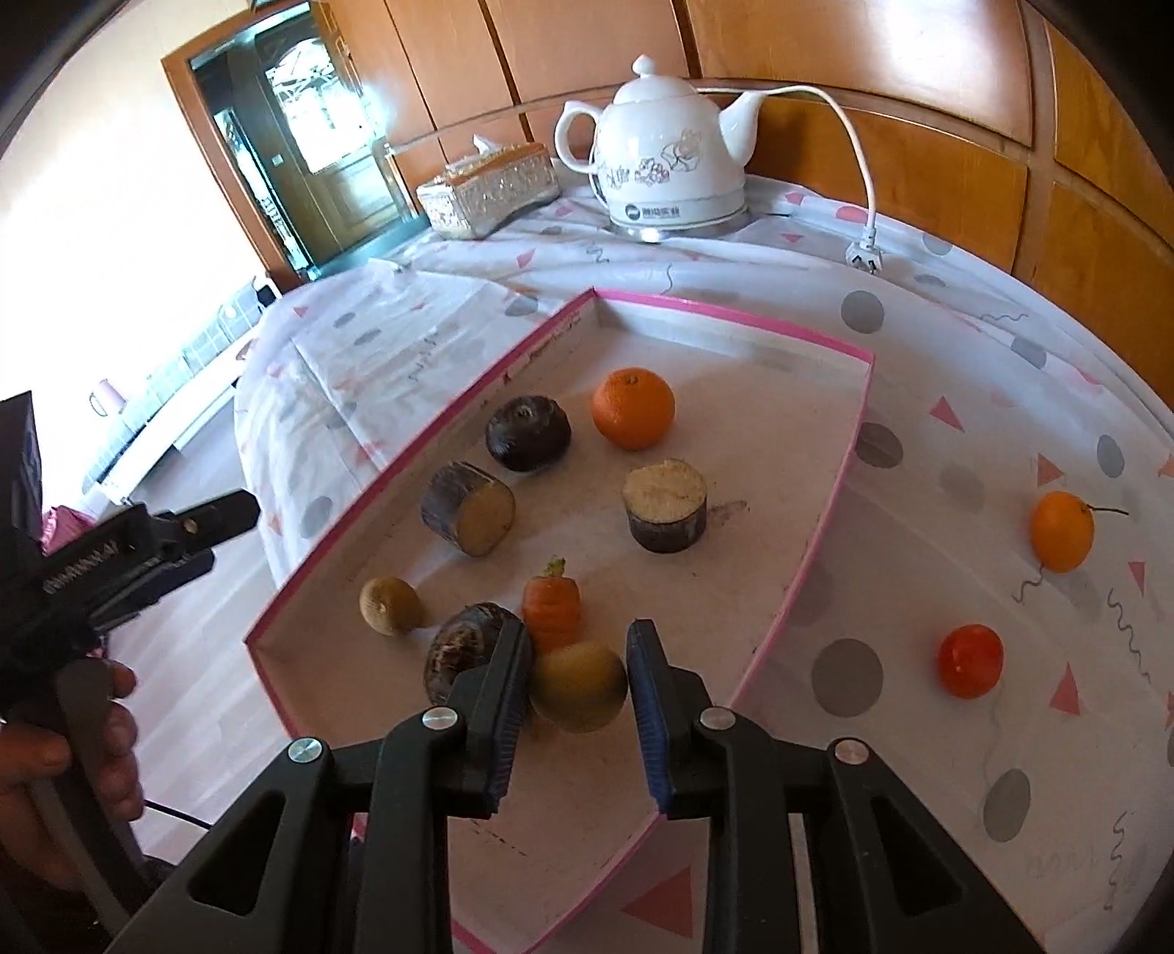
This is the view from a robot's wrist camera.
1. Does moving the orange @ 633,405 to where the small yellow-brown fruit @ 580,680 is mean moving it farther from the camera or closer to the camera?
Closer.
2. Is the orange @ 633,405 too wide to grasp if the fingers open to 2 centimeters?
Yep.
3. what move in the camera's directions, left/right, up/down and forward/back, gets the orange @ 633,405 to where the kettle @ 670,157 is? [centimeters]
5.8 centimeters right / 27.1 centimeters up / 10.9 centimeters forward.
4. Considering only the vertical axis of the image, is the small yellow-brown fruit @ 580,680 down or up from the orange @ 633,405?
Down.
